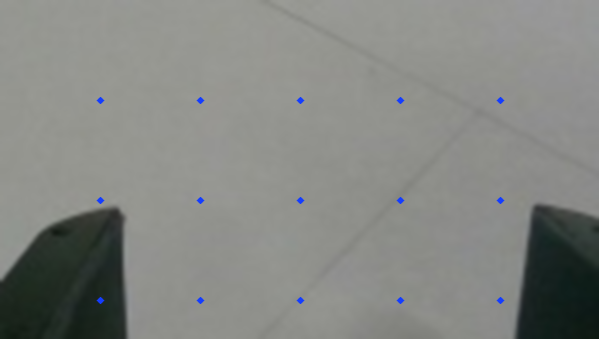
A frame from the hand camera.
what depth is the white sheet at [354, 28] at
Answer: 7.2 inches
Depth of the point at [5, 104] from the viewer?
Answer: 7.2 inches
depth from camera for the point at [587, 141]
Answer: 6.1 inches
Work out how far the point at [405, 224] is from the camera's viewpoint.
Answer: 5.8 inches
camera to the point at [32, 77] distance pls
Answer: 7.4 inches
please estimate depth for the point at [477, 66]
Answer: 6.8 inches
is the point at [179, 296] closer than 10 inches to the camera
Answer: Yes
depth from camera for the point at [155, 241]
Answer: 6.0 inches
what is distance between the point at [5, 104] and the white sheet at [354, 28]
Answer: 3.5 inches
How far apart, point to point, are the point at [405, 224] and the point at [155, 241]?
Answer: 2.0 inches
